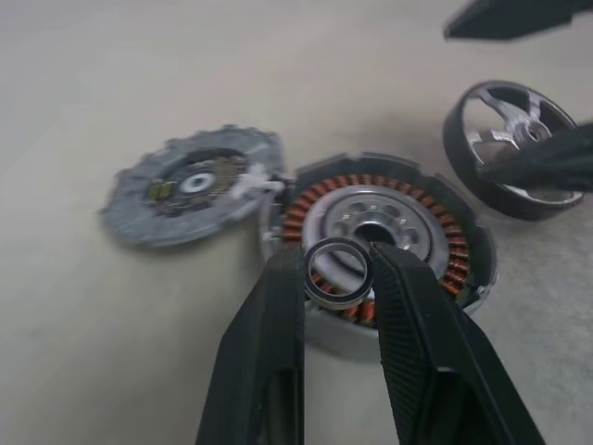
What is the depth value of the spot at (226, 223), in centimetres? 14.5 centimetres.
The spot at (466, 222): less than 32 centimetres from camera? Yes.
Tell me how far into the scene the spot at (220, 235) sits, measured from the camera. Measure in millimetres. 167 millimetres.
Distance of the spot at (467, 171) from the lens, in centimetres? 17.9 centimetres.
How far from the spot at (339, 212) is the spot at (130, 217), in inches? 3.5 inches.
